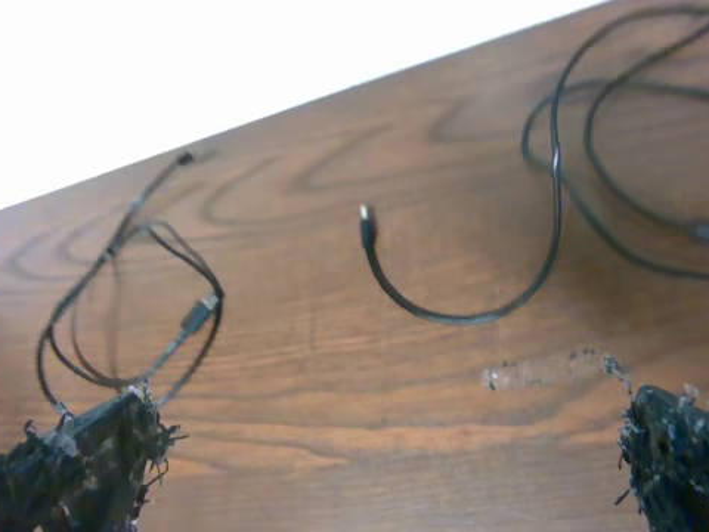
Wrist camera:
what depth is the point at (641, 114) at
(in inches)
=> 13.5 in.
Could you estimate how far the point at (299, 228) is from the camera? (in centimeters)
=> Around 43.1 cm.
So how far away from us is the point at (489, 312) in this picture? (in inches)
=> Roughly 12.9 in.
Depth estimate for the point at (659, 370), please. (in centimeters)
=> Around 27.2 cm.
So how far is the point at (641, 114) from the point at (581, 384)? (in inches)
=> approx 8.1 in
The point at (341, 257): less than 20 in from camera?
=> Yes.
